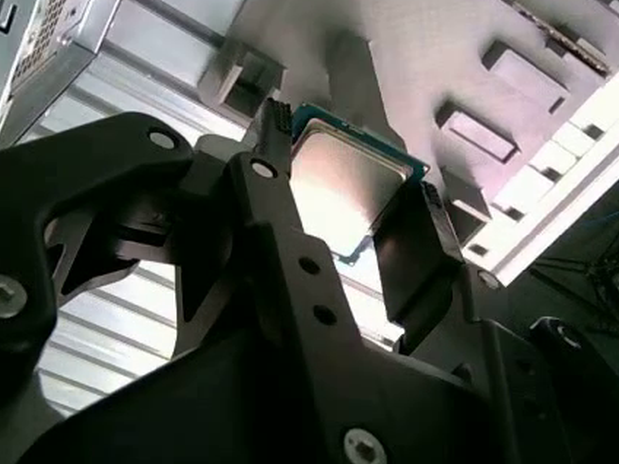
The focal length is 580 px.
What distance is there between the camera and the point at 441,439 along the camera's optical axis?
79 mm

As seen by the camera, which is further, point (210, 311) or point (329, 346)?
point (210, 311)

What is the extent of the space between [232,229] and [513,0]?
283 millimetres

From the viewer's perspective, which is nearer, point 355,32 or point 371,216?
point 371,216

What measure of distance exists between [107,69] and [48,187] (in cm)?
31.4

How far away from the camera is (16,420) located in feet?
0.212

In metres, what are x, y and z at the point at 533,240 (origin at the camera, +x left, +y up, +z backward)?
(-0.173, -0.006, -0.449)

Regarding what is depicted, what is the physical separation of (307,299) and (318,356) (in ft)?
0.034

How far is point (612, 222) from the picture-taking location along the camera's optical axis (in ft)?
4.787

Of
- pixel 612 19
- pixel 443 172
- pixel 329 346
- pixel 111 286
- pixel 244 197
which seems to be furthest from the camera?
pixel 111 286

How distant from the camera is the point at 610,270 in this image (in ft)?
4.684

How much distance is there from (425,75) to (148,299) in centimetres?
28.8

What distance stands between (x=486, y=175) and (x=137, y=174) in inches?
13.73

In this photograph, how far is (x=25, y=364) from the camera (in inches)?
2.57

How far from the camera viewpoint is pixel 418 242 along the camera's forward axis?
0.138m

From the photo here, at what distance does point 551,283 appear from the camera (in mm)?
1409

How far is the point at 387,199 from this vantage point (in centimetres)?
15.1

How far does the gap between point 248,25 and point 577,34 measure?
19.9 centimetres

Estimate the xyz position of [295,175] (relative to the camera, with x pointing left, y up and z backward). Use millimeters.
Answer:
(4, 14, -146)

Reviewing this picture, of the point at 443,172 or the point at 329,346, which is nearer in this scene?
the point at 329,346

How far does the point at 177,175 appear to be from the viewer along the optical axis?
0.108 m

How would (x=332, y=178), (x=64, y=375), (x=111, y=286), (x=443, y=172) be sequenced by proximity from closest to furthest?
1. (x=332, y=178)
2. (x=443, y=172)
3. (x=111, y=286)
4. (x=64, y=375)

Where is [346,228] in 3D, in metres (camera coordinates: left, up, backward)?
(-0.010, 0.001, -0.157)
